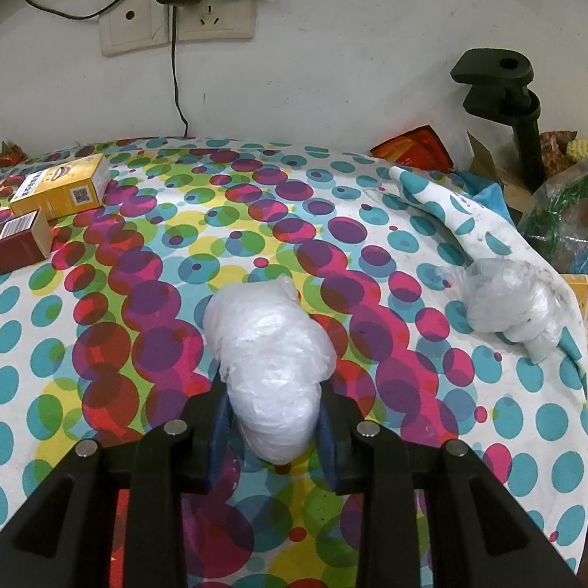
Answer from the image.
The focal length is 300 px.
> Tell me whether the yellow box at 65,189 needs to go down or up in the image to reach the white plastic bag at 274,356.
down
> The white plastic bag at 274,356 is where the yellow box at 65,189 needs to go. Does it have to move closer to the camera or farther from the camera?
closer
> Relative to the white plastic bag at 274,356, tell me if the dotted cloth at 20,364 is right or left in the image.
left
> Would a person carrying the yellow box at 65,189 over to the white plastic bag at 274,356 have to move it toward the right or the left side of the photo?
right
> Toward the yellow box at 65,189: does the dotted cloth at 20,364 go closer to the camera or farther from the camera?
farther
> Which direction in the image, down or up, should the yellow box at 65,189 be moved toward the dotted cloth at 20,364?
down
> Is the white plastic bag at 274,356 narrow enough for the fingers, given they open to 1 inch?
no
